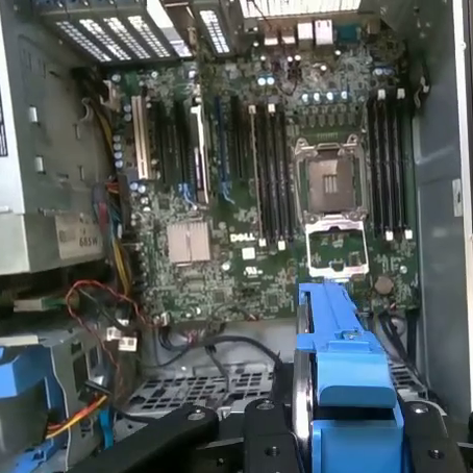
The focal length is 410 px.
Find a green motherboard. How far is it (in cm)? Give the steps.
Pixel: (265, 208)
Endpoints: (128, 189), (412, 169)
Apparent size = √((412 - 128)² + (189 - 169)²) = 285 px
Physical size ≈ 30.7 cm
Distance from the camera = focal length · physical size / apparent size = 410 · 30.7 / 285 = 44.2 cm
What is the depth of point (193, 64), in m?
0.438
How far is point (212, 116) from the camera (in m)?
0.436
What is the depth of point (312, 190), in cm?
44.7
